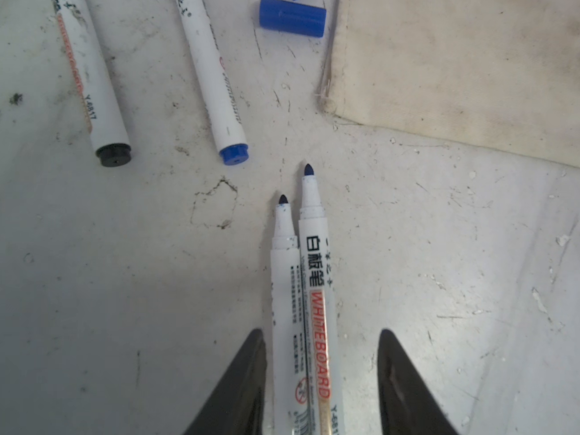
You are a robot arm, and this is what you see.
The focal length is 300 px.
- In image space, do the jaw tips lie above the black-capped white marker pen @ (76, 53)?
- No.
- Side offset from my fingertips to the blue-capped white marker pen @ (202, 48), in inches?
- Measured left/right from the fingertips, the blue-capped white marker pen @ (202, 48) sits 2.3 inches to the left.
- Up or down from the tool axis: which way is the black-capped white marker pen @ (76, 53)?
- In the tool frame, pointing straight at the black-capped white marker pen @ (76, 53) requires the gripper to move up.
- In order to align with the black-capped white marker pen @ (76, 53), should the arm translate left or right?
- Relative to the end effector, the black-capped white marker pen @ (76, 53) falls on the left.
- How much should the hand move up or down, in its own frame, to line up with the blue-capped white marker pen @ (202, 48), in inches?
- The up/down move of the end effector in its own frame that lines it up with the blue-capped white marker pen @ (202, 48) is 2.9 inches up.
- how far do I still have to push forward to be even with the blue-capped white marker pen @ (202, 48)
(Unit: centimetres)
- The fingertips would draw even with the blue-capped white marker pen @ (202, 48) after a forward move of 9.6 centimetres.
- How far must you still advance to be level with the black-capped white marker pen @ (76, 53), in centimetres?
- The fingertips would draw even with the black-capped white marker pen @ (76, 53) after a forward move of 8.8 centimetres.
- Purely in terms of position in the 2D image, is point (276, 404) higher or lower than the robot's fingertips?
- Point (276, 404) is lower in the 2D image.
